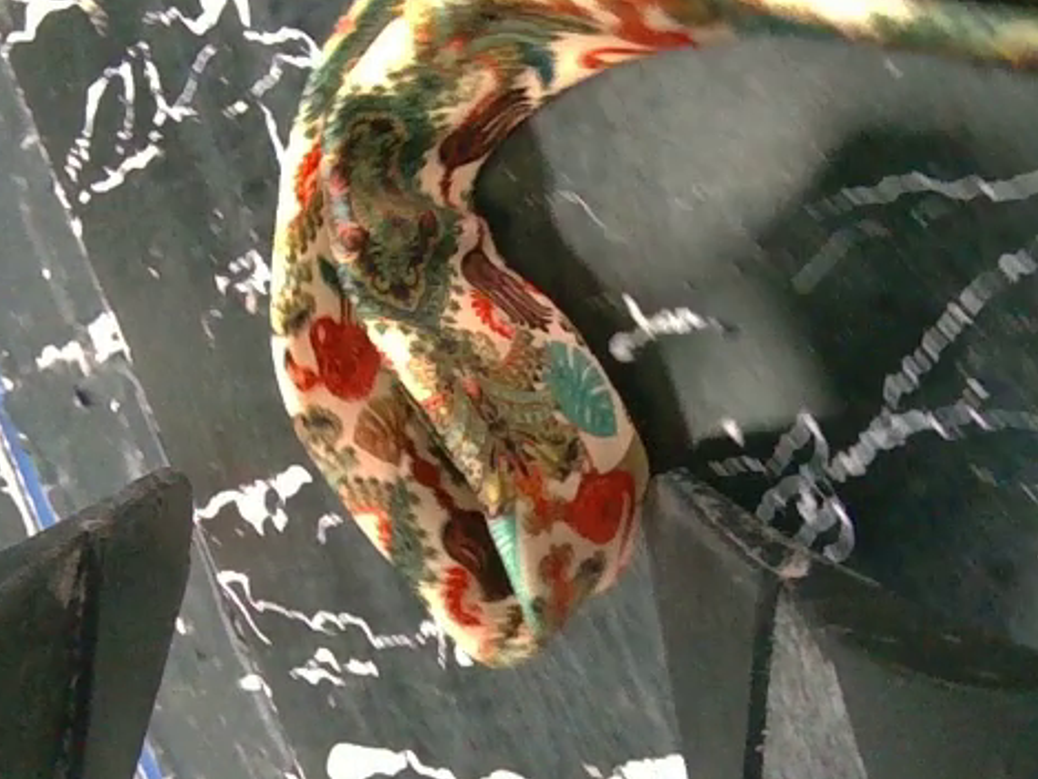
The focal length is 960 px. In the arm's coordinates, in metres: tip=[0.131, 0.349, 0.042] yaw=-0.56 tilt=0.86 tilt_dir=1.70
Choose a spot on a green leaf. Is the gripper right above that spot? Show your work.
Green leaf: at (576, 381)
Going straight down, the gripper lands at: (413, 492)
Gap right in the picture ~ 0.020 m
Gap up in the picture ~ 0.017 m
Picture right, in the arm's axes = (cos(yaw), sin(yaw)) = (cos(-0.56), sin(-0.56)) = (0.847, -0.531)
Picture up, in the arm's axes = (-sin(yaw), cos(yaw)) = (0.531, 0.847)
Move = gap right * picture right + gap up * picture up = 0.020 * (0.847, -0.531) + 0.017 * (0.531, 0.847) = (0.026, 0.004) m
New position = tip + move = (0.131, 0.349) + (0.026, 0.004) = (0.157, 0.353) m
Distance to move = sqrt(0.026**2 + 0.004**2) = 0.026 m
Lined up (within 0.02 m)? 0.026 >= 0.02, so no
